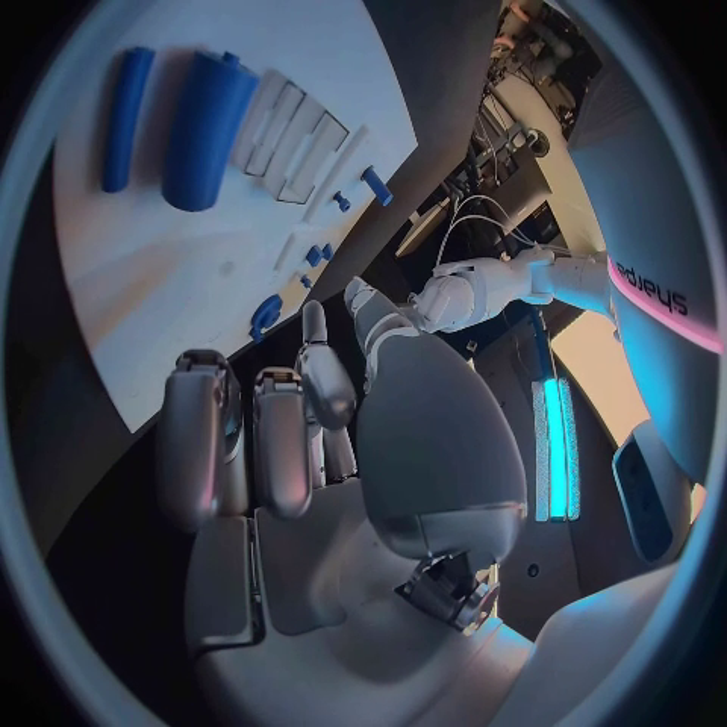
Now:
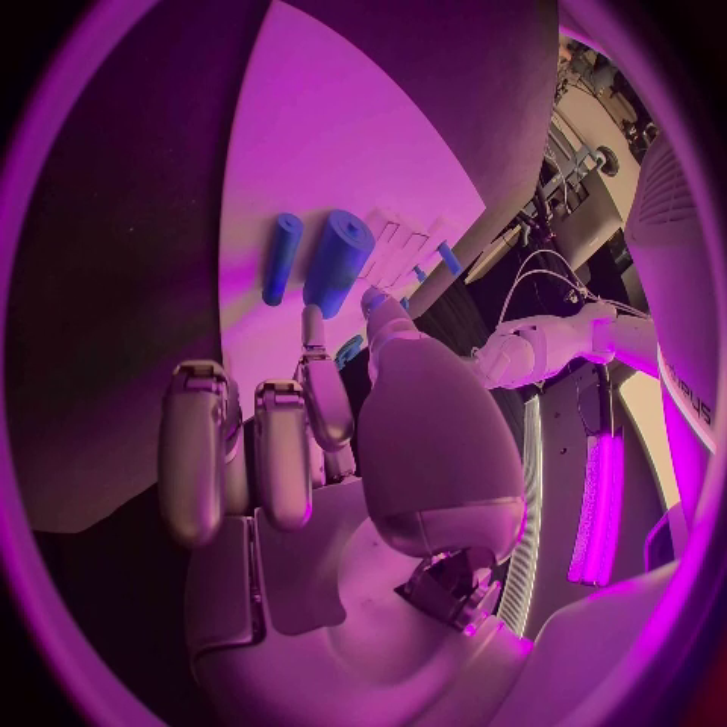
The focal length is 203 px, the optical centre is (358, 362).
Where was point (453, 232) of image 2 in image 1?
[381, 159]
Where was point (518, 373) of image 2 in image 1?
[458, 313]
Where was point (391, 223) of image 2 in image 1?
[300, 92]
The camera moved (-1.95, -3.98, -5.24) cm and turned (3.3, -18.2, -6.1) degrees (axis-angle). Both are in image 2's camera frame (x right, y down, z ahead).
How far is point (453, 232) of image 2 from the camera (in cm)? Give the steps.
Same point in image 1: (381, 159)
Lens distortion: too large to triangulate
Depth ≈ 26.9 cm
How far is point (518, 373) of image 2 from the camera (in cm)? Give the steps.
Same point in image 1: (458, 313)
Lens distortion: too large to triangulate
Depth ≈ 32.0 cm
